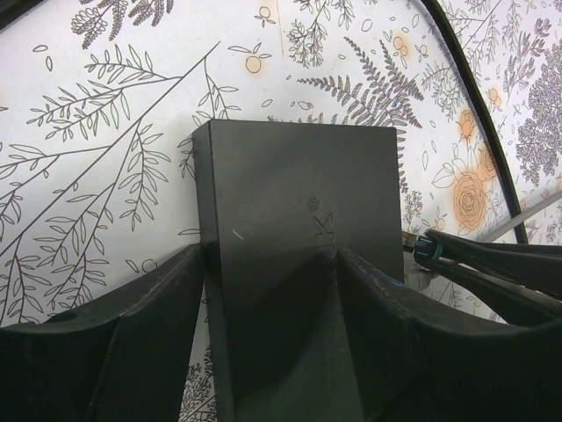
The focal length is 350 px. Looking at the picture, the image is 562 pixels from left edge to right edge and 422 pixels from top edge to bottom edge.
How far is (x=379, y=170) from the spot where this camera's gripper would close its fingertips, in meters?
0.073

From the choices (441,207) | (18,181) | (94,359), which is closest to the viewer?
(94,359)

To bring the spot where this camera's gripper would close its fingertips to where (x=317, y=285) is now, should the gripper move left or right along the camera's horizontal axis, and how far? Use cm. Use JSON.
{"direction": "right", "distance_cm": 2.0}

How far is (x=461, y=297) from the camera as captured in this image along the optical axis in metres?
0.250

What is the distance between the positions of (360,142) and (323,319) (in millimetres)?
85

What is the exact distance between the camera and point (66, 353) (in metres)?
0.051

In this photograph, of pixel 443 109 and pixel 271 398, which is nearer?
pixel 271 398

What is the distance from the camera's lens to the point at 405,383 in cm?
7.2

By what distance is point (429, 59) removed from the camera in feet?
0.754

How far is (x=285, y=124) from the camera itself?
5.74 inches

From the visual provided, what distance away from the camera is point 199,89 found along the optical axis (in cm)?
15.3

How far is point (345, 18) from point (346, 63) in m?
0.026

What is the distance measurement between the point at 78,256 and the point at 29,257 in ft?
0.051

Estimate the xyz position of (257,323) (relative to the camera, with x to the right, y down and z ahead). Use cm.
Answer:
(-0.7, 4.4, 13.8)

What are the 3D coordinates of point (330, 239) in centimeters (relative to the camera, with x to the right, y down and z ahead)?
(2.6, 1.1, 15.6)

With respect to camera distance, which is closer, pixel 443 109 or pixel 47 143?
pixel 47 143

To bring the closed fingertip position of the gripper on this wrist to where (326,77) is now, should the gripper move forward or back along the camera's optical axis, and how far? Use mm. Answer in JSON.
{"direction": "forward", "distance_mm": 38}

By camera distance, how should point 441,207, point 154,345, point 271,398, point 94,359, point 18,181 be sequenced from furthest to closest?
point 441,207
point 271,398
point 18,181
point 154,345
point 94,359

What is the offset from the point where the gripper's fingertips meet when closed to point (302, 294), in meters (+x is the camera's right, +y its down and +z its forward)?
(0.014, 0.017, -0.001)

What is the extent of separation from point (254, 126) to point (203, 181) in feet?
0.100

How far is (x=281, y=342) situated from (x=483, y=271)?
11.3cm

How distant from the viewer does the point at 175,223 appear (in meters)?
0.148

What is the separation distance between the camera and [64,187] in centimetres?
12.8

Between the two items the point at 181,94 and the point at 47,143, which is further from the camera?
the point at 181,94

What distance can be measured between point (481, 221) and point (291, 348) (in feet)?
0.651

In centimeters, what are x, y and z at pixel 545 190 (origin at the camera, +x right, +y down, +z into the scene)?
(25.0, -2.2, 31.3)

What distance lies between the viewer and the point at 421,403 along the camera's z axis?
0.226ft
